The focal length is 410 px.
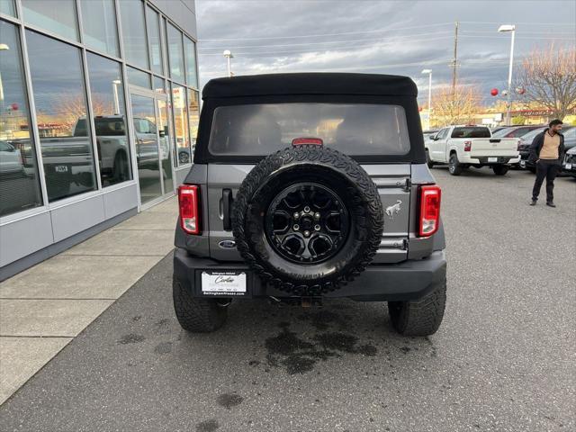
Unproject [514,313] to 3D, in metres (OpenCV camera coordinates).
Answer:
(2.07, 0.89, 3.79)

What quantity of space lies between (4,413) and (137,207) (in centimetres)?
654

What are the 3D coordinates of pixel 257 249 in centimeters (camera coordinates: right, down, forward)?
(-18, 20, 245)

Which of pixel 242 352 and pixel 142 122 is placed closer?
pixel 242 352

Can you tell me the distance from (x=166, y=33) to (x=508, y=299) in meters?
10.5

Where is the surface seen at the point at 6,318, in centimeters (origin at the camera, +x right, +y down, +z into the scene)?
(-258, 94, 380)

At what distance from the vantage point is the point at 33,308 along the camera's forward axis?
4.01m

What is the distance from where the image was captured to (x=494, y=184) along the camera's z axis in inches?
505

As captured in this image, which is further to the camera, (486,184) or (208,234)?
(486,184)

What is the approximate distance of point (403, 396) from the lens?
2.62 m

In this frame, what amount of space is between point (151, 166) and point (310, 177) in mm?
8306

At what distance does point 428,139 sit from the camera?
19.7 metres

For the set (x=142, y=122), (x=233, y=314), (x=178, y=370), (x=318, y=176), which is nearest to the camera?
(x=318, y=176)

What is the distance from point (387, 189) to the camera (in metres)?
2.70

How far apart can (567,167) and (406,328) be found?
38.4 feet

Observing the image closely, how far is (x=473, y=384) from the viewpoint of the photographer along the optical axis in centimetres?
274

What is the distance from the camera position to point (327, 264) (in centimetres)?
249

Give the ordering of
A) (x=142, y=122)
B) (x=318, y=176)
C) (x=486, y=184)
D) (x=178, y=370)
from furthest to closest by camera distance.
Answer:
(x=486, y=184) > (x=142, y=122) > (x=178, y=370) > (x=318, y=176)

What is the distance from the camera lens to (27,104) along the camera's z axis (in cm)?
550

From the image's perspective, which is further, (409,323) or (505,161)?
(505,161)

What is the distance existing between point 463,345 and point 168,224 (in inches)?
224

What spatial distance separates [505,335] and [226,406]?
2332 millimetres

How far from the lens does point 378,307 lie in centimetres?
398
